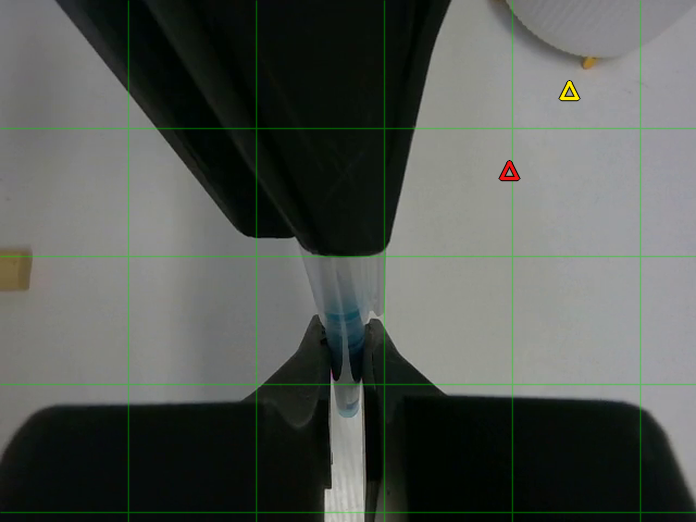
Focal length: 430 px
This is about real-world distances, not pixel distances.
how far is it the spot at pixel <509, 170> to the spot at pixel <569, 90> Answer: 0.09 meters
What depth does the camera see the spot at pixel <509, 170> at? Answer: 0.30 meters
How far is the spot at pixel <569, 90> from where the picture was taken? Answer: 0.32 meters
